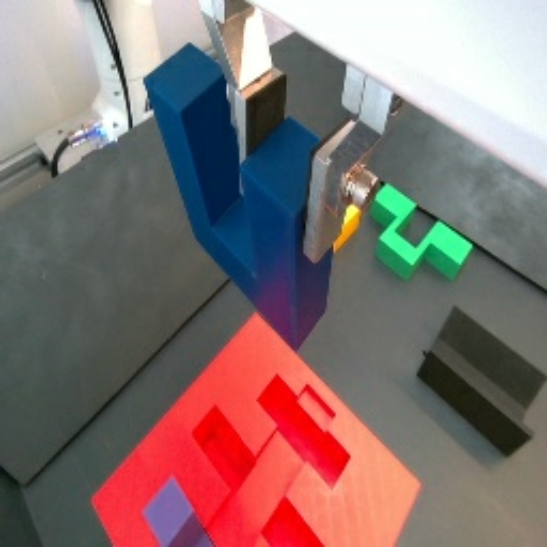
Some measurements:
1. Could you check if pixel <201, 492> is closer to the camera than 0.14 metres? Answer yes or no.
No
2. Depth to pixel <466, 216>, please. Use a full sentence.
The depth of pixel <466, 216> is 57 centimetres.
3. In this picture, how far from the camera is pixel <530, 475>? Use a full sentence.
Looking through the camera, pixel <530, 475> is about 38 centimetres away.
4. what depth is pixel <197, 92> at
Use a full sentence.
In this image, the depth of pixel <197, 92> is roughly 16 centimetres.
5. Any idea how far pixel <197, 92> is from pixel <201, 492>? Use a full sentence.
The distance of pixel <197, 92> from pixel <201, 492> is about 28 centimetres.
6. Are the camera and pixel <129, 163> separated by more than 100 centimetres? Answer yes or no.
No
